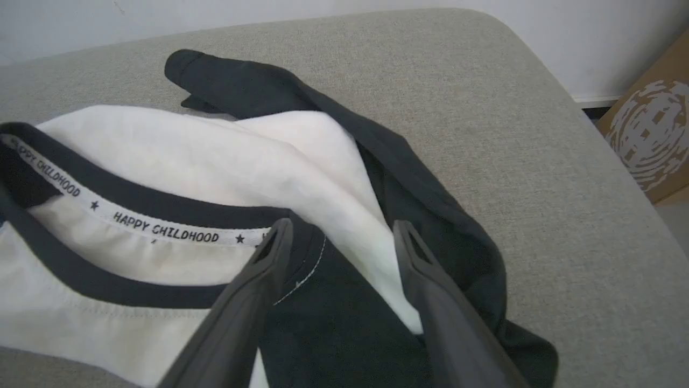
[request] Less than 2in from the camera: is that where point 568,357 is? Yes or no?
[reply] no
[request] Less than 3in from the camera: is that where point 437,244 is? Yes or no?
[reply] no
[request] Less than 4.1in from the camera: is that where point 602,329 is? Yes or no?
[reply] no
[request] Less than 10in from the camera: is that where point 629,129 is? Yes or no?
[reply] no
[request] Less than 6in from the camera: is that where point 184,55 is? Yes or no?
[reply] no
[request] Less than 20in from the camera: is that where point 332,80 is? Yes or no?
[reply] yes
